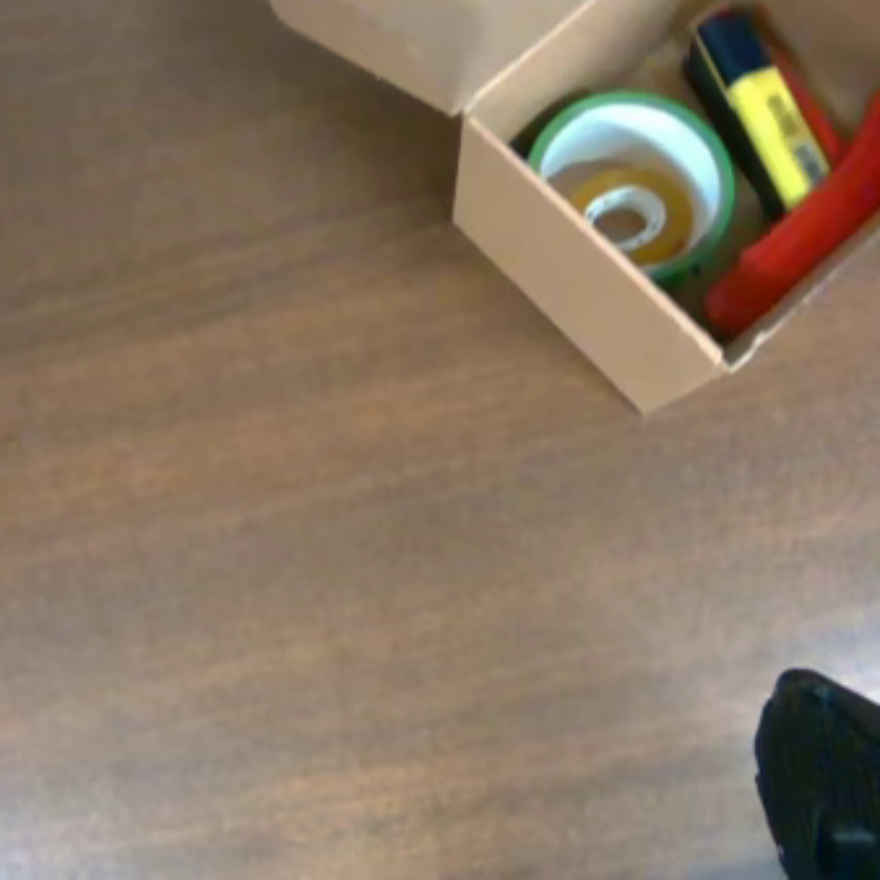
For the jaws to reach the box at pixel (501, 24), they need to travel 5.6 centimeters to the right, 6.4 centimeters up and 29.1 centimeters forward.
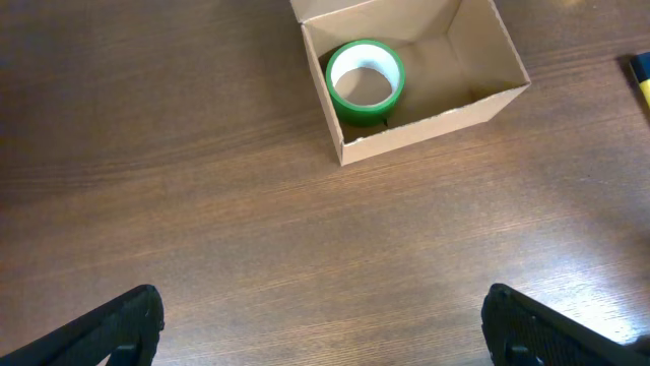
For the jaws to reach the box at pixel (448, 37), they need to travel 16.2 centimeters to the right, 5.5 centimeters up and 40.8 centimeters forward.
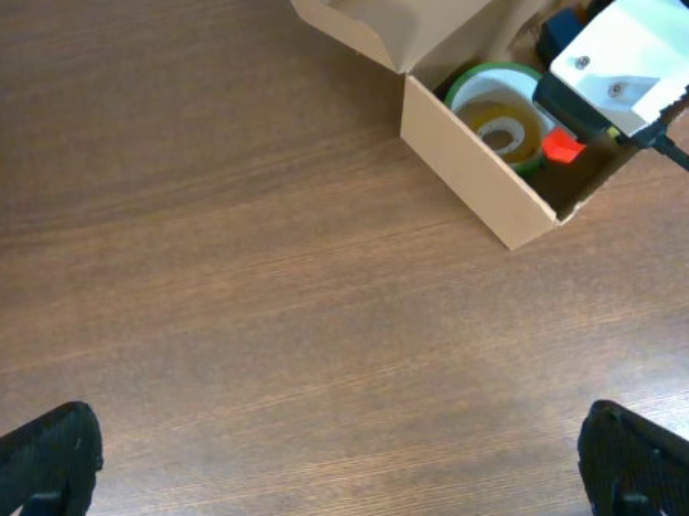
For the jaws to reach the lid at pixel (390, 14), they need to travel 3.1 centimeters to the right, 6.9 centimeters up and 30.6 centimeters forward.
